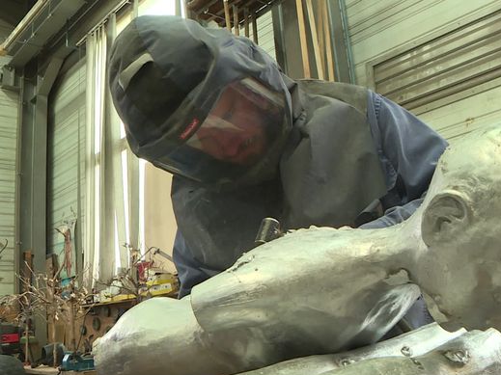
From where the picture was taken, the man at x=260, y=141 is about 148.4 centimeters away.
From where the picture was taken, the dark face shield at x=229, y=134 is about 146.1 centimeters away.
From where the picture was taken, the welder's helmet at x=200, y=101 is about 139.1 centimeters away.
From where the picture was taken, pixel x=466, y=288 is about 94.8 centimeters away.
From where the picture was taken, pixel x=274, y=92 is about 146.4 centimeters away.
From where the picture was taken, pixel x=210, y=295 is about 101.7 centimeters away.
